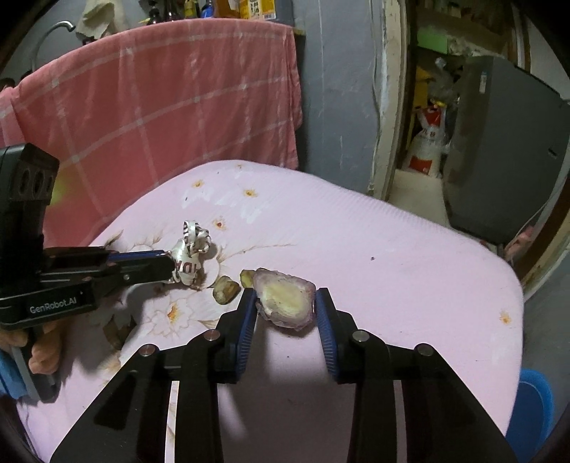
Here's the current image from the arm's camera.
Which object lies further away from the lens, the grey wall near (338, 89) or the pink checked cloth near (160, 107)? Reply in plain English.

Of the two, the grey wall near (338, 89) and the pink checked cloth near (160, 107), the farther is the grey wall.

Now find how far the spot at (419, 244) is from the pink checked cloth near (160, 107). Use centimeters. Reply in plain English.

The 3D distance between the pink checked cloth near (160, 107) and the spot at (419, 244) comes to 35.6 cm.

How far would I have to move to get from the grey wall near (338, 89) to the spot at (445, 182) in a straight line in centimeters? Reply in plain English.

The distance separating the grey wall near (338, 89) and the spot at (445, 182) is roughly 99.9 cm.

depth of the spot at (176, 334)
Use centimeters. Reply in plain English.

The camera is separated from the spot at (176, 334) by 12.2 cm.

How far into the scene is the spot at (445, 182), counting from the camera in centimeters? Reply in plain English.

From the look of it, the spot at (445, 182) is 101.7 cm from the camera.

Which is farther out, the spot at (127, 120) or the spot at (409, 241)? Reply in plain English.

Seen from the camera, of the spot at (127, 120) and the spot at (409, 241) the further one is the spot at (127, 120).

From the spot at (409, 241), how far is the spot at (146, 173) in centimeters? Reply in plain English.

Straight-line distance, the spot at (409, 241) to the spot at (146, 173): 34.5 cm.

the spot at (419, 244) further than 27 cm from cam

no

